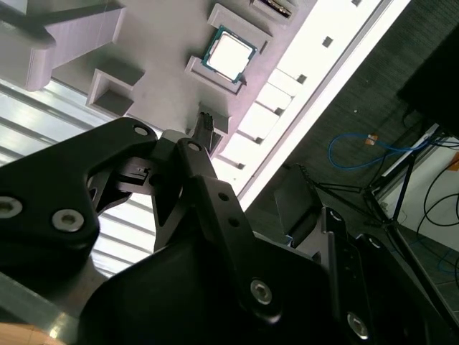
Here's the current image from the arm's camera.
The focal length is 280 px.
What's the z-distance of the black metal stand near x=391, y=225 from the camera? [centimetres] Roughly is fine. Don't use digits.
One hundred five centimetres.
